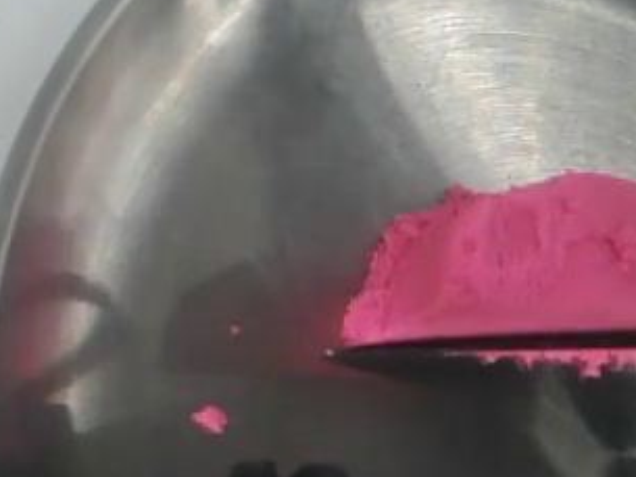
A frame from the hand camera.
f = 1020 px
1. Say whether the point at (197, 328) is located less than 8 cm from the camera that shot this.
No.
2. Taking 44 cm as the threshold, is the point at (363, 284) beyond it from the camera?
No.
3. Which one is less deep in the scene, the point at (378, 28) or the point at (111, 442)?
The point at (111, 442).
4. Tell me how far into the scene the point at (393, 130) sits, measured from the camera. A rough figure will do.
About 21 cm.
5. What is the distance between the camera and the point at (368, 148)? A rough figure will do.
About 20 cm.
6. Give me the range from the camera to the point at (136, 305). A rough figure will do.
About 17 cm.
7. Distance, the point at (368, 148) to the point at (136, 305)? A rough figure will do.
About 6 cm.
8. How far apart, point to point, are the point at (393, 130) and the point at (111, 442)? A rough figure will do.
About 9 cm.
